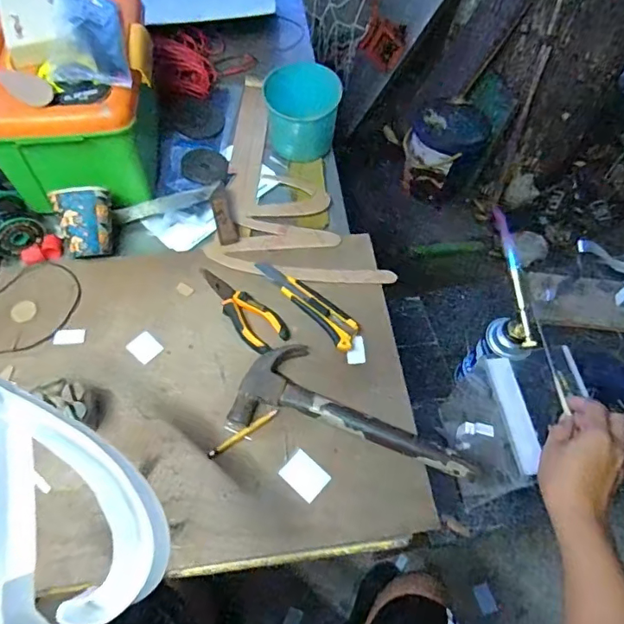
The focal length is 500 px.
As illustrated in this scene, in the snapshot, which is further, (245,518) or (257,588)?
(257,588)

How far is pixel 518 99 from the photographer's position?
4.507 feet

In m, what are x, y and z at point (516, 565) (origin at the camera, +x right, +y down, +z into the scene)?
(0.507, 0.629, 1.233)

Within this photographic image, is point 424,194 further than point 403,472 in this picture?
Yes

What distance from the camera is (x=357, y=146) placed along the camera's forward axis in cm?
183.6

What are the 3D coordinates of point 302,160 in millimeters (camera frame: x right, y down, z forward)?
(-17, -257, 841)

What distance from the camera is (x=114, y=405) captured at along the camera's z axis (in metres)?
0.61

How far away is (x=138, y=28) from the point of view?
0.72 metres

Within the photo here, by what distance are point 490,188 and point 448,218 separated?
0.514 ft

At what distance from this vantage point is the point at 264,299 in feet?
2.24

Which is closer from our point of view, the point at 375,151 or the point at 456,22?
the point at 456,22

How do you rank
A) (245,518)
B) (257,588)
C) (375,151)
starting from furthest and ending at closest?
(375,151), (257,588), (245,518)

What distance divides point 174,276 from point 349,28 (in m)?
1.30

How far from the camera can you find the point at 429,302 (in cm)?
91.7

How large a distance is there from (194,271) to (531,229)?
1230 mm

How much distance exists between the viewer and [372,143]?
179.4cm

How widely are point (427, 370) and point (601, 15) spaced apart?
1043mm

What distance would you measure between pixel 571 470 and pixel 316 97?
627mm

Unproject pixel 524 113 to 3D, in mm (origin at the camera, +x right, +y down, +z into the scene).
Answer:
(600, -561, 1406)

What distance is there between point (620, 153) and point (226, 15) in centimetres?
134.3

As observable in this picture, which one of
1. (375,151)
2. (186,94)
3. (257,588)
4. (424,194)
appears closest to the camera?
(186,94)

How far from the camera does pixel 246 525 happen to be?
55.5cm

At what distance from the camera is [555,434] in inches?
21.58
